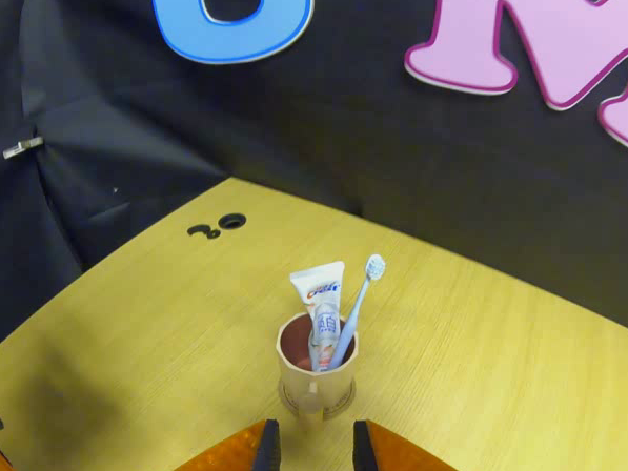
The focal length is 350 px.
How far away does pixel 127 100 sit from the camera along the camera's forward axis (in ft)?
1.879

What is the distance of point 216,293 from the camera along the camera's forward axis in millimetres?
486

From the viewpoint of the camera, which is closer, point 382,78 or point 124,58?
point 382,78

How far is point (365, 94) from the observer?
15.05 inches

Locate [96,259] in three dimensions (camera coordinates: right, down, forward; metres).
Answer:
(-0.628, 0.055, 0.832)

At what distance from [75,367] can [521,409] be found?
60.9 cm

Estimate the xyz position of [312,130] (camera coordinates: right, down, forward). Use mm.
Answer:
(-2, -176, 479)

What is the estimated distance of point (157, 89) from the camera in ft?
1.745

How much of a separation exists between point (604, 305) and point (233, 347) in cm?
56.7

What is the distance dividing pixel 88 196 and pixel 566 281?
1007 mm

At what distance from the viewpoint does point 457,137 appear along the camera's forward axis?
1.190 feet

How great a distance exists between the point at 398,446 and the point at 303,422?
0.257m

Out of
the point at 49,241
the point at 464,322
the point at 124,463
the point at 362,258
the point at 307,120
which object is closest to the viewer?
the point at 124,463

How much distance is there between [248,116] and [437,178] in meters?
0.312

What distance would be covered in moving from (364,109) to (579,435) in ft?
1.780

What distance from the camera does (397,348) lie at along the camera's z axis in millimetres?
392

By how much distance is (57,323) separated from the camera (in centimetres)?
43.8

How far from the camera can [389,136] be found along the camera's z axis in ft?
1.366

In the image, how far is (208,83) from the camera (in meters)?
0.481

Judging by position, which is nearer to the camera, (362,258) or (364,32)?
(364,32)

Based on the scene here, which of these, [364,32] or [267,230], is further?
[267,230]

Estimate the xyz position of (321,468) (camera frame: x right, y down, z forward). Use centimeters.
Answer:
(0.7, 26.7, 26.8)

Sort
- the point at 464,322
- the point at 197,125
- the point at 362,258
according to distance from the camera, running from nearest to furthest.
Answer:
the point at 464,322 < the point at 362,258 < the point at 197,125
